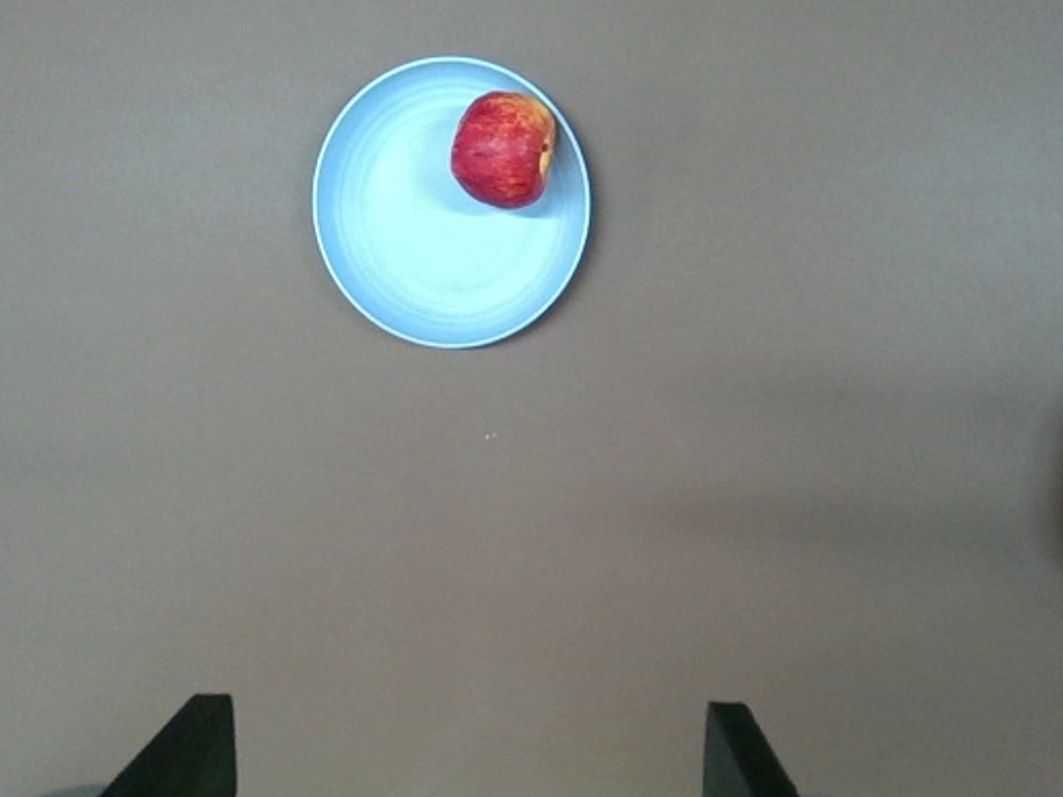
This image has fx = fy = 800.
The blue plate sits 593 millimeters from the camera.
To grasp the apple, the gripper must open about 63 millimeters.
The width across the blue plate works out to 199 millimeters.
